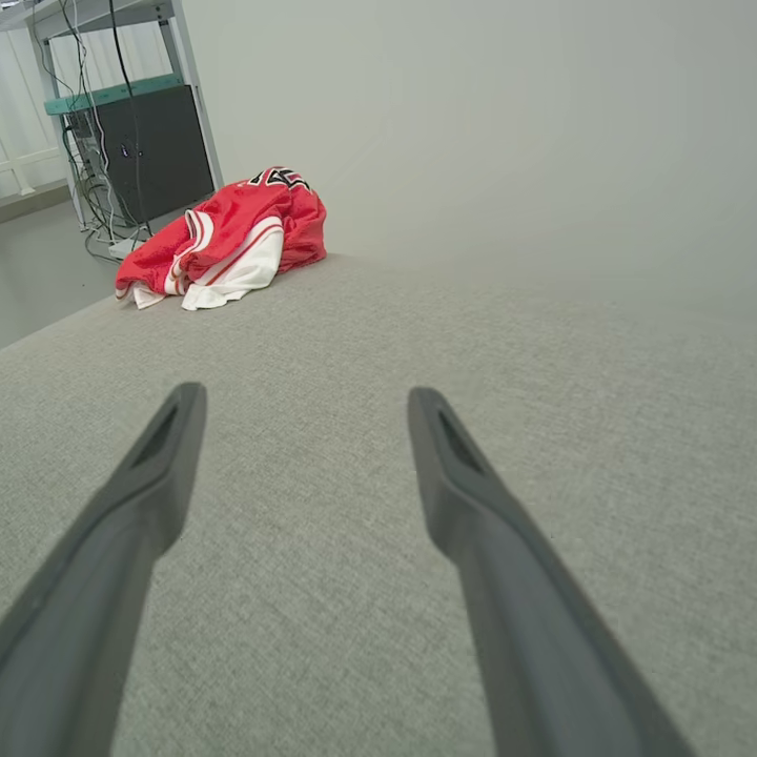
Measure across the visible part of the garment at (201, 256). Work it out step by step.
Real size ≈ 21.7 cm
Opposite edges: (120, 297), (319, 199)
Size in pixels = √((319 − 120)² + (297 − 199)²) = 222 px
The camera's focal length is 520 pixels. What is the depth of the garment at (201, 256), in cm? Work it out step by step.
Distance = focal length × real size / size in pixels = 520 × 21.7 / 222 = 50.8 cm
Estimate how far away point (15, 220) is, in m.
2.69
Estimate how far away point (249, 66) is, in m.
0.85
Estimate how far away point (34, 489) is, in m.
0.28
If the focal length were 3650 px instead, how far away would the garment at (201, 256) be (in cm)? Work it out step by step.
Distance = focal length × real size / size in pixels = 3650 × 21.7 / 222 = 356.8 cm
